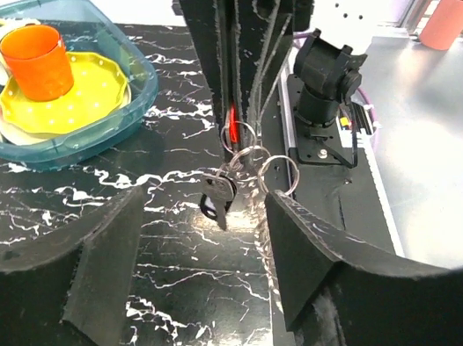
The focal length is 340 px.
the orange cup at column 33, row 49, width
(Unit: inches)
3.3 inches
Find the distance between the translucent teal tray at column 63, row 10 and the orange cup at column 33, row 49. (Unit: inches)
6.6 inches
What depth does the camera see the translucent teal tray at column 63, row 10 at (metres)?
0.653 metres
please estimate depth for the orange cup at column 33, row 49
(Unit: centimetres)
52.8 centimetres
